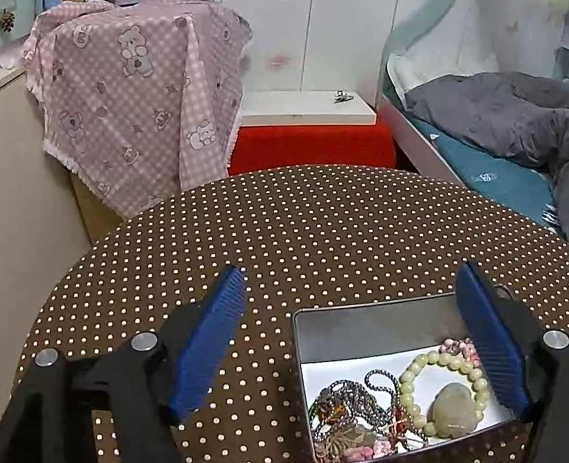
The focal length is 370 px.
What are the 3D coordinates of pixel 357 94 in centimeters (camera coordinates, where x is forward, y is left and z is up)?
(163.4, -34.1, 65.0)

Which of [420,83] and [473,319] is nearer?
[473,319]

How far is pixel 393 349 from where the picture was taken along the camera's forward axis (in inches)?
9.49

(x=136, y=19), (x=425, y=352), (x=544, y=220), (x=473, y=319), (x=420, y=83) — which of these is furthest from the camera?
(x=420, y=83)

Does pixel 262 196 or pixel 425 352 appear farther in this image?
pixel 262 196

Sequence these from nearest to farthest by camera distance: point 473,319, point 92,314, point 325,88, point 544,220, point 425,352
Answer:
point 473,319, point 425,352, point 92,314, point 544,220, point 325,88

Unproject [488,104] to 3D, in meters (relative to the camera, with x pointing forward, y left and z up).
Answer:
(1.181, -0.775, 0.472)

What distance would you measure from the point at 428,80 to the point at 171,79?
1.120m

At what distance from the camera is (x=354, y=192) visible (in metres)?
0.407

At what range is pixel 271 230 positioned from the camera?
0.359 metres

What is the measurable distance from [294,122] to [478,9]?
1093 mm

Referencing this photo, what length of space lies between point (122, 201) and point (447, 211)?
2.957 feet

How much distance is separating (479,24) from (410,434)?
1.870 m

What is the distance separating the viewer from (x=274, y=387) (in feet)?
0.766

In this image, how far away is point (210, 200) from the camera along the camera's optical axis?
39.1 cm

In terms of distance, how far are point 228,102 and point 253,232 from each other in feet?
3.378

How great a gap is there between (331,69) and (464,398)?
1592 millimetres

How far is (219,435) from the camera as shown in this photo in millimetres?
205

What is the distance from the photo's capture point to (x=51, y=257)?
0.908m

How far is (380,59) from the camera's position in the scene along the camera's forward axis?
5.007 feet

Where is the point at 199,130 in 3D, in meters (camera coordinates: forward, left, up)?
(0.856, 0.213, 0.237)

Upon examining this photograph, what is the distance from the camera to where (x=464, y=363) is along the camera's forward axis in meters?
0.231

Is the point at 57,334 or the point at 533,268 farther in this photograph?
the point at 533,268
